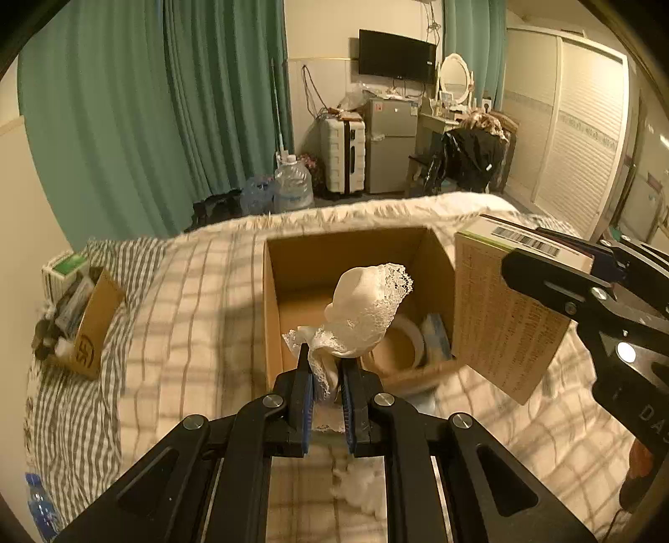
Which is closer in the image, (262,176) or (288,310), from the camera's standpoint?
(288,310)

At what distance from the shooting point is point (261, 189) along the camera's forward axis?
68.59 inches

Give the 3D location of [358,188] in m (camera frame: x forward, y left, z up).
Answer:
(1.911, -0.261, 0.769)

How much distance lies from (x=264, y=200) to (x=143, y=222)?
898 millimetres

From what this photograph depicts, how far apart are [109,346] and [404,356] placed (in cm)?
47.2

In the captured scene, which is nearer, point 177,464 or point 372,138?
point 177,464

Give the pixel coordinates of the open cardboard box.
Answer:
[271, 309]

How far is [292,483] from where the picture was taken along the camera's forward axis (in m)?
0.21

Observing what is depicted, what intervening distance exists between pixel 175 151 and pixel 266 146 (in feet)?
2.55

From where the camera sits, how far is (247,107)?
164.1 centimetres

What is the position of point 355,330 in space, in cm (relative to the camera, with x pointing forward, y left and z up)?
(9.9, -1.2, -1.7)

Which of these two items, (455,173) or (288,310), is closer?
(288,310)

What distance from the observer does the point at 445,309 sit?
0.979 ft

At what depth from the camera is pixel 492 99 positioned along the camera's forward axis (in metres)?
1.71

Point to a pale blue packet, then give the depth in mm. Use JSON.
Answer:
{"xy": [435, 338], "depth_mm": 291}

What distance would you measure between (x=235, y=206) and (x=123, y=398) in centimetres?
190.8

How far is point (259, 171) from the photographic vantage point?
6.704 ft

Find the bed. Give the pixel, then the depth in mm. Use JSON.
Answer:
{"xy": [188, 300], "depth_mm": 358}

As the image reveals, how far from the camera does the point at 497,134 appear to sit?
3.430 ft

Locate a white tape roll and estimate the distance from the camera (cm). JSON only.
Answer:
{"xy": [401, 342], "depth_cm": 33.2}

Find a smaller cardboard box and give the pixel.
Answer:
[90, 330]

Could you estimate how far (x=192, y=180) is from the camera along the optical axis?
1875 millimetres
